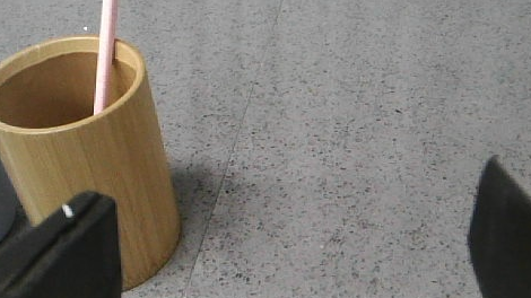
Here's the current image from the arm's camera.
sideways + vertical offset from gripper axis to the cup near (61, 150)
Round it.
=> The gripper should go 10 centimeters left and 5 centimeters down.
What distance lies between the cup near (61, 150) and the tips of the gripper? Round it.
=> Estimated at 18 centimeters.
